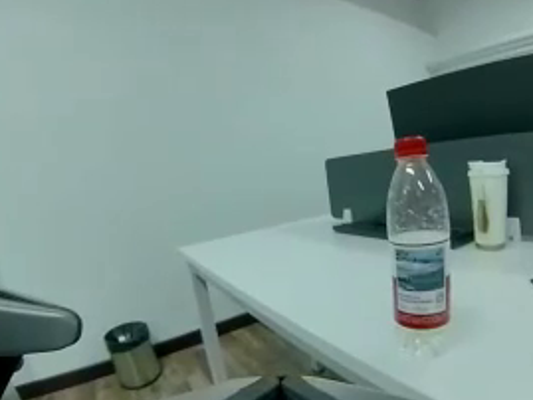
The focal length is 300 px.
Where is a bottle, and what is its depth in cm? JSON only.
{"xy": [417, 195], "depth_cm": 27.3}
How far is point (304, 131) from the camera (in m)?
2.071
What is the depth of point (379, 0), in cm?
249.6
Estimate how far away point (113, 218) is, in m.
1.464
